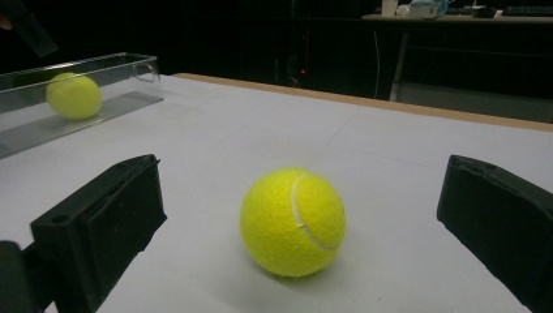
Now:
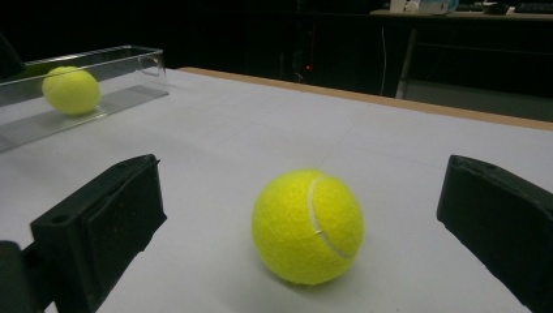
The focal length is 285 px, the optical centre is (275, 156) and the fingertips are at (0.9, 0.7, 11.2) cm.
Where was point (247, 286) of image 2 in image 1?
[236, 279]
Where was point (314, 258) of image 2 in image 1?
[298, 251]
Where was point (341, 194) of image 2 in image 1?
[323, 191]
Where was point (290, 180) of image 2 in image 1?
[275, 178]
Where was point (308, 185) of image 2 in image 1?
[292, 182]
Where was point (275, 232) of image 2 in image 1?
[261, 227]
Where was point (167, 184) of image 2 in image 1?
[164, 185]
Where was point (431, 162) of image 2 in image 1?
[420, 162]
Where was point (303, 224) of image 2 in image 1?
[287, 218]
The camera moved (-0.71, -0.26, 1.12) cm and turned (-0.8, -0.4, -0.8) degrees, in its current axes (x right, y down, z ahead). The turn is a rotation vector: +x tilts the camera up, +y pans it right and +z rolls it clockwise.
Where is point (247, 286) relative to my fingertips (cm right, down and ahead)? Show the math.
In image 1: (236, 279)
Lens distortion: small
Without the rotation = (236, 279) rotated by (0.8, 0.4, 0.8) degrees = (237, 274)
Parallax in y = 274 − 286 = -12 px
Pixels from centre = 274 − 156 = 118 px
Depth = (focal length × move down − pixels from centre × move ahead) ÷ parallax = (285 × (-0.26) − 118 × 1.12) ÷ (-12) = (-74.1 − 132.16) ÷ (-12) = -206.26 ÷ (-12) = 17.2 cm
Right of the camera = (x − centre x) × depth ÷ focal length = (247 − 275) × 17.2 ÷ 285 = -1.7 cm
Down from the camera = (y − centre y) × depth ÷ focal length = (286 − 156) × 17.2 ÷ 285 = 7.8 cm
Offset = (right, down, depth) − fingertips = (-1.7, 7.8, 17.2) − (0.9, 0.7, 11.2) = (-2.6, 7.1, 6.0) cm
Between the fingers? no
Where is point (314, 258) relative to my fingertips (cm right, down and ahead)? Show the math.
In image 1: (298, 251)
Lens distortion: small, but the shift is too small to rely on once the turn is undone
Depth ≈ 14.1 cm
Right of the camera = (x − centre x) × depth ÷ focal length = (314 − 275) × 14.1 ÷ 285 = 1.9 cm
Down from the camera = (y − centre y) × depth ÷ focal length = (258 − 156) × 14.1 ÷ 285 = 5.0 cm
Offset = (right, down, depth) − fingertips = (1.9, 5.0, 14.1) − (0.9, 0.7, 11.2) = (1.0, 4.3, 2.9) cm
Between the fingers? no
